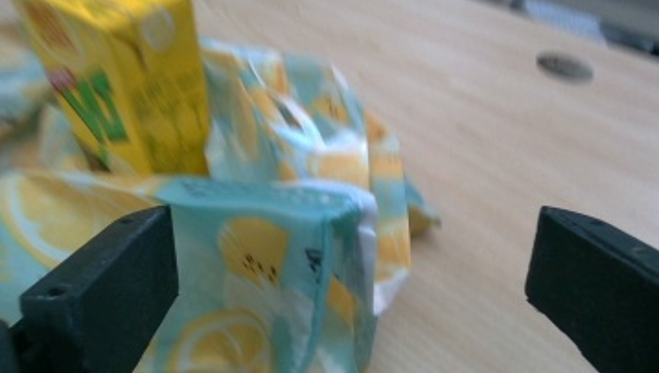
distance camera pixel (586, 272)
About 7.9 cm.
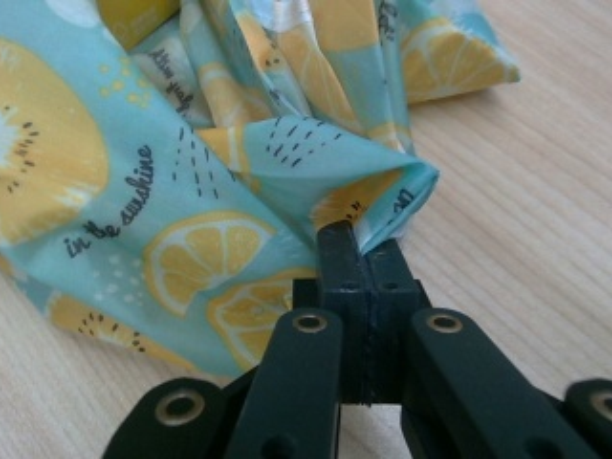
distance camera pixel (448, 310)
About 7.3 cm.
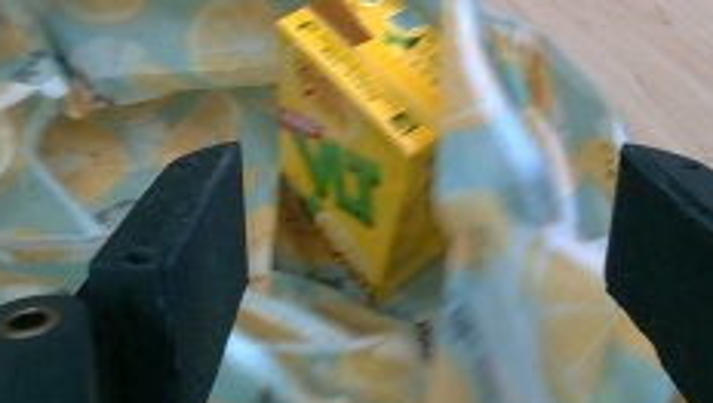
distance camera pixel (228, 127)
About 30.0 cm.
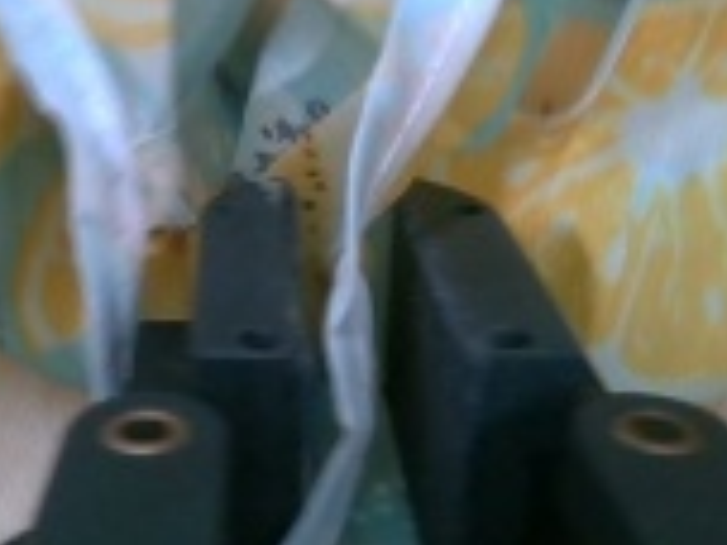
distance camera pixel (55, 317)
About 9.9 cm.
